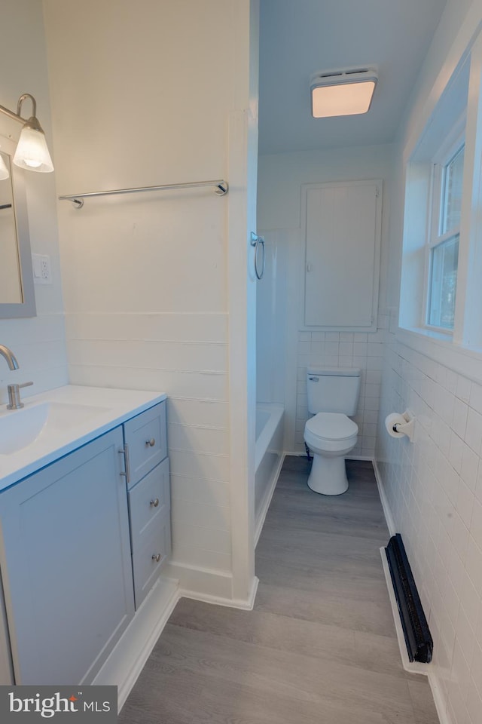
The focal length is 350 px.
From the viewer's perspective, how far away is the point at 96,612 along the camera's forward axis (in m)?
1.10

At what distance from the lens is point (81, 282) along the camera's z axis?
5.13 feet

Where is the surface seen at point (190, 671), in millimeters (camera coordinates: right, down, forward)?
(-186, 1133, 1274)

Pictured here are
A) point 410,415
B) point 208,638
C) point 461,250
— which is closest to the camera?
point 461,250

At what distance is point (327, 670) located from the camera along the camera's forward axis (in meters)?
1.28

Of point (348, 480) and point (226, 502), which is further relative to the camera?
point (348, 480)

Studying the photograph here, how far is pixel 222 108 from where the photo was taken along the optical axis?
1296 millimetres

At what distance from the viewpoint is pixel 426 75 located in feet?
5.41

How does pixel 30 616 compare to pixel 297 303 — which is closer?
pixel 30 616

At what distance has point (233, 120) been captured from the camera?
127cm

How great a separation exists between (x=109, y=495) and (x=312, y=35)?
2109 mm

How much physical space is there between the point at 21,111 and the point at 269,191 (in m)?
1.86

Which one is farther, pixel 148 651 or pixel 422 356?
pixel 422 356

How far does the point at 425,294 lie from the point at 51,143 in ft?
6.65

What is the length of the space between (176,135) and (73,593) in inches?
63.1

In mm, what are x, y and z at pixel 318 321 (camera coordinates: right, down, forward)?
(633, -330, 2852)

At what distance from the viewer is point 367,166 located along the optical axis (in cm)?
262

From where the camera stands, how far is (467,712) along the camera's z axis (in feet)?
3.13

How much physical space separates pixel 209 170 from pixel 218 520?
1445 mm

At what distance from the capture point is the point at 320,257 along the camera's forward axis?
2.78 m

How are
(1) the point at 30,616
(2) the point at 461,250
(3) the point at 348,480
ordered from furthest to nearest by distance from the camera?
1. (3) the point at 348,480
2. (2) the point at 461,250
3. (1) the point at 30,616

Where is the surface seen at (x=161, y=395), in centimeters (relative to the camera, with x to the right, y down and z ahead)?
(-33, 14, 146)

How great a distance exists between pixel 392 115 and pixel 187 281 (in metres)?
1.86
